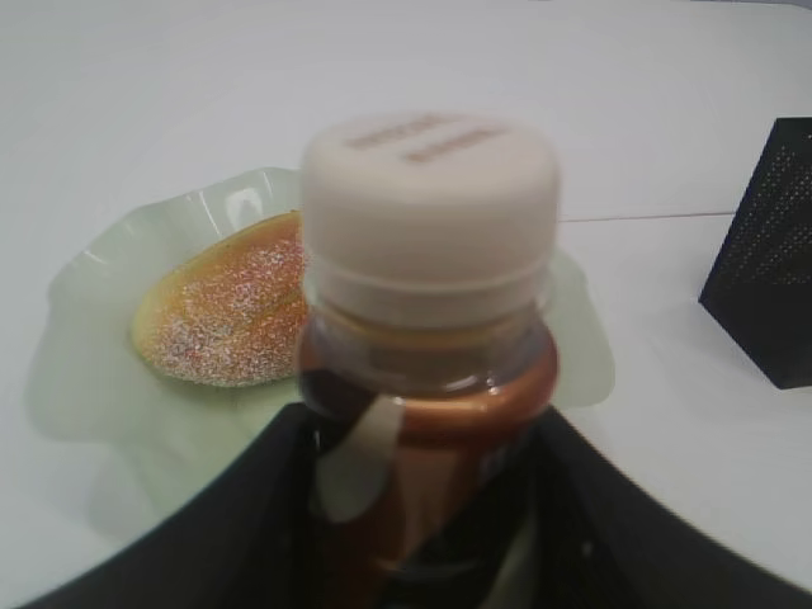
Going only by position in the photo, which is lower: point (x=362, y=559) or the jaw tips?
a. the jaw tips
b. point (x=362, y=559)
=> b. point (x=362, y=559)
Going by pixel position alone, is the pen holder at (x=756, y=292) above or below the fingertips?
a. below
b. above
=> b. above
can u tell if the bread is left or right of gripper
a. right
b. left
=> b. left
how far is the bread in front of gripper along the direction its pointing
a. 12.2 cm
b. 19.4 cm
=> a. 12.2 cm
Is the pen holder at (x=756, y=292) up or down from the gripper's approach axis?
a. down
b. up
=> a. down
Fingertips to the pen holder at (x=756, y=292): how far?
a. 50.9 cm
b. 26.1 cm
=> b. 26.1 cm
